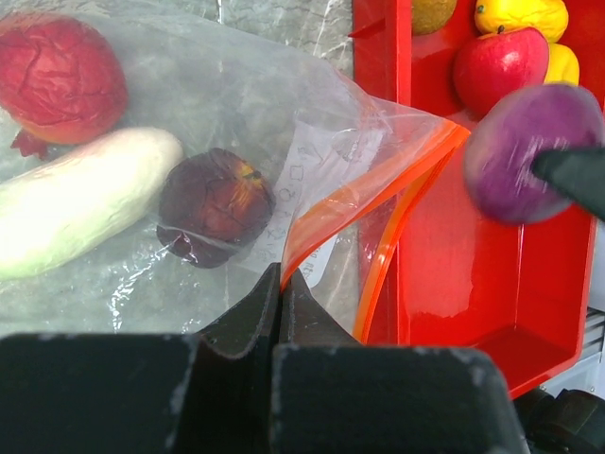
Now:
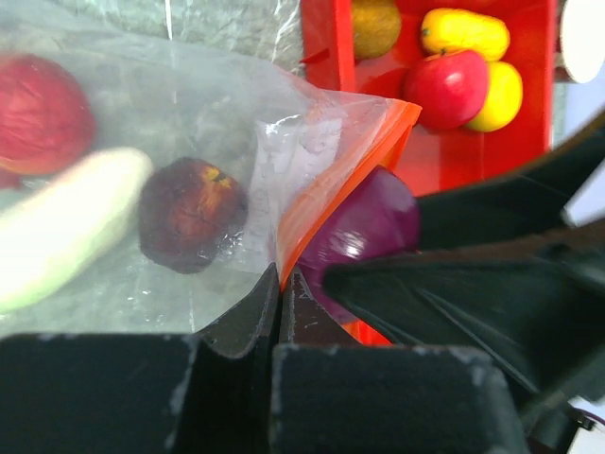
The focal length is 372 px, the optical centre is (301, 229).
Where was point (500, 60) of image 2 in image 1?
[558, 42]
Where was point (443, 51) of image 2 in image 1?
[500, 29]
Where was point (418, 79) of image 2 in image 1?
[470, 60]
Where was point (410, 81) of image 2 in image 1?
[461, 62]
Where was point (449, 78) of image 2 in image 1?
[506, 57]
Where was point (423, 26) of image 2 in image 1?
[478, 3]
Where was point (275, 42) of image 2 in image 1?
[324, 13]
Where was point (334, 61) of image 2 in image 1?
[390, 31]
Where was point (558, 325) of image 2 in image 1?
out of view
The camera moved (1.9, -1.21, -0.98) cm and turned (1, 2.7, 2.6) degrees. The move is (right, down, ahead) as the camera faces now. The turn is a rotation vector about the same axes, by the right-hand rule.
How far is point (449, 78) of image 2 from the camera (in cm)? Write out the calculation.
In image 1: (506, 57)
Lens distortion: small
With the camera's turn undone = (506, 57) rotated by (-1, -2.7, -2.6) degrees = (475, 60)
Disparity in x = 475 - 449 = 26 px
Pixels from centre = 475 - 301 = 174 px
Depth = (focal length * move right - pixels from centre * move ahead) / disparity = (372 * 1.9 - 174 * (-0.98)) / 26 = (706.8 - (-170.52)) / 26 = 877.32 / 26 = 33.7 cm
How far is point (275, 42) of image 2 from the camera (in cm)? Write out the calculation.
In image 1: (324, 13)
Lens distortion: small
With the camera's turn undone = (324, 13) rotated by (-1, -2.7, -2.6) degrees = (297, 21)
Disparity in x = 297 - 275 = 22 px
Pixels from centre = 297 - 301 = -4 px
Depth = (focal length * move right - pixels from centre * move ahead) / disparity = (372 * 1.9 - (-4) * (-0.98)) / 22 = (706.8 - 3.92) / 22 = 702.88 / 22 = 31.9 cm
